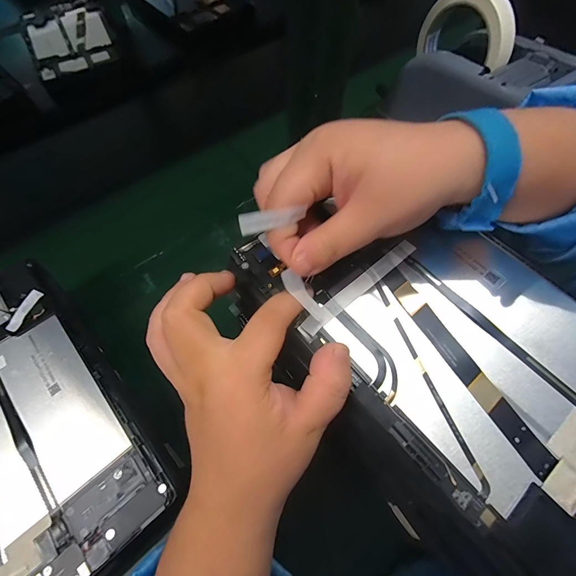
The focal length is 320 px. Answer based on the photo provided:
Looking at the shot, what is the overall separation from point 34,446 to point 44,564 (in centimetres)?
6.9

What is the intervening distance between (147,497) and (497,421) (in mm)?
208

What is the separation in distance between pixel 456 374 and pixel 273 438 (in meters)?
0.103

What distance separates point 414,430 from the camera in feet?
0.518

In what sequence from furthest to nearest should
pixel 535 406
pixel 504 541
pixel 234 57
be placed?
pixel 234 57, pixel 535 406, pixel 504 541

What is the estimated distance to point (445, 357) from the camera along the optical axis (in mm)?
177

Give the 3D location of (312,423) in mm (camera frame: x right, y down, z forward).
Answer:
(12, 66, 154)

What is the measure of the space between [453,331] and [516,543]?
9.6 centimetres

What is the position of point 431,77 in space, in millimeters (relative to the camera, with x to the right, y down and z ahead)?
(147, -215, 326)

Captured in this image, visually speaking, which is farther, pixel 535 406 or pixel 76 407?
pixel 76 407

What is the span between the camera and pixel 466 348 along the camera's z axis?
0.179m

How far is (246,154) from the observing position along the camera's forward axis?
0.795 meters

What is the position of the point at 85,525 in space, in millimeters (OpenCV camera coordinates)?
(-122, 143, 193)

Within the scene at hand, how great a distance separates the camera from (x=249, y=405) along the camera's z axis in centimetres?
15.0

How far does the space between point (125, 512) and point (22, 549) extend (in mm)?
60

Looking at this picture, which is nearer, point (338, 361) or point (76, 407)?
point (338, 361)

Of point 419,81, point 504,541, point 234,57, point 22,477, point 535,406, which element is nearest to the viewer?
point 504,541

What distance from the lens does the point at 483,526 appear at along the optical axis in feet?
0.458

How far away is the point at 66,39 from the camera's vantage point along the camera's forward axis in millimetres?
549

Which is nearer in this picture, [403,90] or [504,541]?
[504,541]

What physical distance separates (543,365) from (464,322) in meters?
0.044

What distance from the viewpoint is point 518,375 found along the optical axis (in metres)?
0.172

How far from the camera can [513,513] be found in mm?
142
